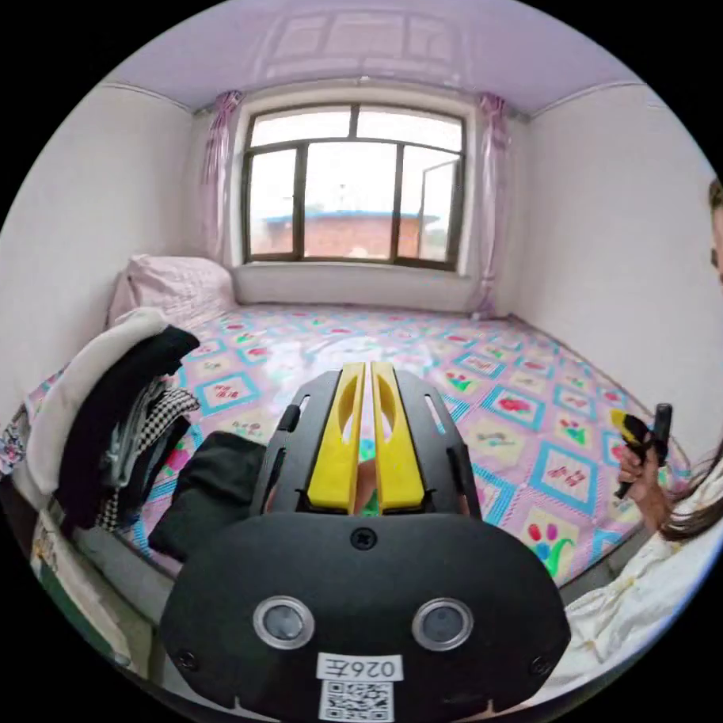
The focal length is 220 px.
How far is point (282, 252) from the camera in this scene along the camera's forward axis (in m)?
2.290

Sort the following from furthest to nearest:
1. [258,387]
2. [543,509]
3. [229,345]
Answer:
[229,345]
[258,387]
[543,509]

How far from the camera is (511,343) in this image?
4.967 ft

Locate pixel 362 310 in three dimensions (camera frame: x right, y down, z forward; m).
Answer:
(0.003, -0.493, 2.108)

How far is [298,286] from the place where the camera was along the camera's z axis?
219.0 centimetres

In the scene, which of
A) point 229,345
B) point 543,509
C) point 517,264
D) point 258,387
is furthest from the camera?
point 517,264

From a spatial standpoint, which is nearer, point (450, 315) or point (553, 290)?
point (553, 290)

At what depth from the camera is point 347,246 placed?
224.4 centimetres

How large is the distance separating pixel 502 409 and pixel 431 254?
2016mm

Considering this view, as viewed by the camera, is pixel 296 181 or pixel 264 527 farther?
pixel 296 181

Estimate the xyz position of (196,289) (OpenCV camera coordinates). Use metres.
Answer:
(-1.441, -0.633, 1.592)

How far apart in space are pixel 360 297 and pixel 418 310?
0.601 m

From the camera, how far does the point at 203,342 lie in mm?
1343

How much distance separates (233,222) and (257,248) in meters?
0.426

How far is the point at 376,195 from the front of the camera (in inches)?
77.26

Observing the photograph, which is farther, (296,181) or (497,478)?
(296,181)

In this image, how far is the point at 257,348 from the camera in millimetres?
1286

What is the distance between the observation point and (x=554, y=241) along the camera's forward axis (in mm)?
1328

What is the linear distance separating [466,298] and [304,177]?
217.3cm

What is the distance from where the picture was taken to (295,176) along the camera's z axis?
1877 millimetres

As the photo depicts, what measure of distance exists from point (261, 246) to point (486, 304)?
8.450 ft

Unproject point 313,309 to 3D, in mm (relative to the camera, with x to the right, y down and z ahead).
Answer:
(-471, -506, 2105)

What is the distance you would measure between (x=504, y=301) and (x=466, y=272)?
1.751ft
